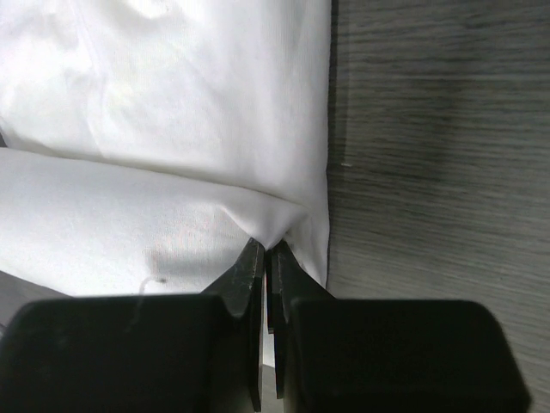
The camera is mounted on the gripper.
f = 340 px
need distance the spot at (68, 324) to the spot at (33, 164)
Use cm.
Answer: about 22.1 cm
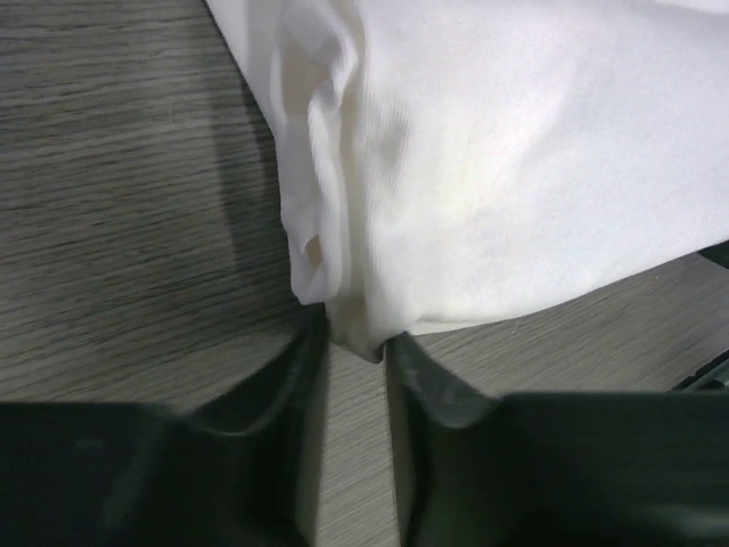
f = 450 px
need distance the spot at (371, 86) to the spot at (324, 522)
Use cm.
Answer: about 16.9 cm
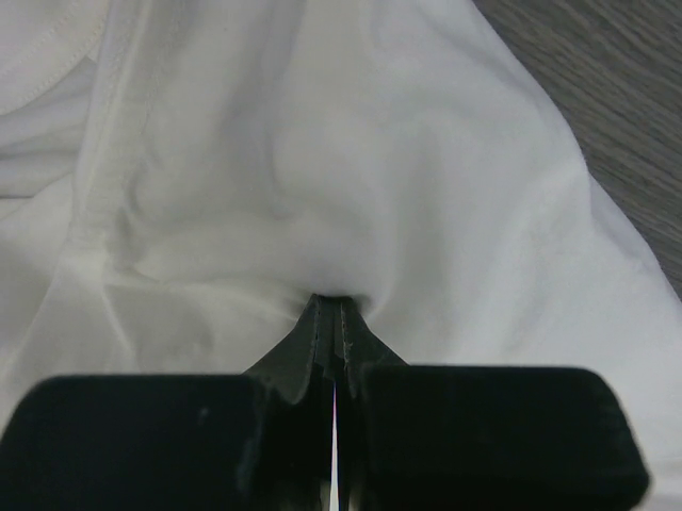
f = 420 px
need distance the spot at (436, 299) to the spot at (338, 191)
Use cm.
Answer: about 5.7 cm
